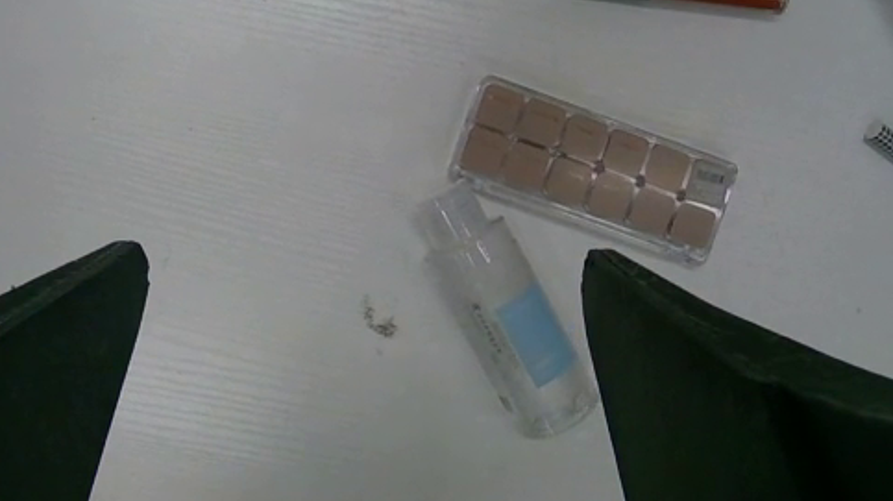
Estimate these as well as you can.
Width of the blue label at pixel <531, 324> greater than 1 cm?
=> Yes
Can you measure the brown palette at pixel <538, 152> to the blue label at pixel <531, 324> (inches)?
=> About 3.1 in
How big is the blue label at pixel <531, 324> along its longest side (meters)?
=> About 0.038 m
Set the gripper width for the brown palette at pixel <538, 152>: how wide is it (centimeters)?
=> About 5.0 cm
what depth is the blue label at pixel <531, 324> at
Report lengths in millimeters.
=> About 306 mm
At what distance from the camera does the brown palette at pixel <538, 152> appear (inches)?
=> About 13.1 in
